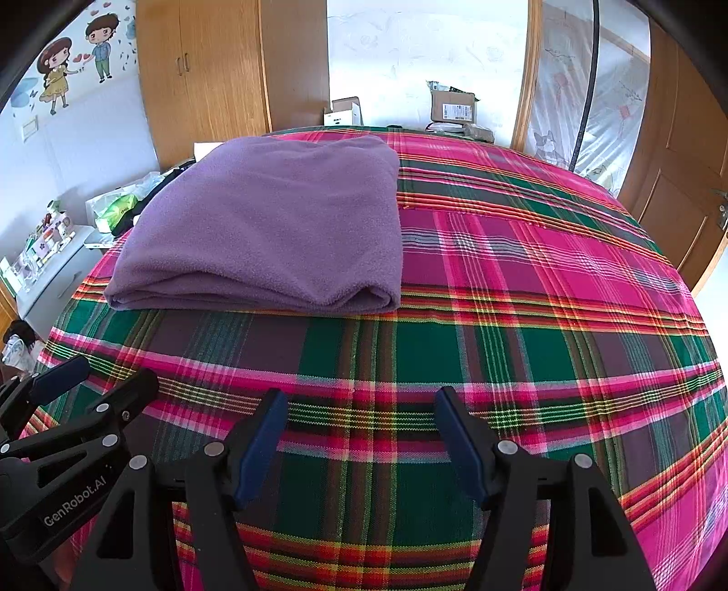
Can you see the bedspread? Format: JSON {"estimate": true}
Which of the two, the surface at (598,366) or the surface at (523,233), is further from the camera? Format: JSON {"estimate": "surface at (523,233)"}
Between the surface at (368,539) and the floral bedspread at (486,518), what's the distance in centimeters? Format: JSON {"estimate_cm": null}
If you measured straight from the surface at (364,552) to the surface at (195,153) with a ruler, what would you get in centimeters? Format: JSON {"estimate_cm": 77.8}
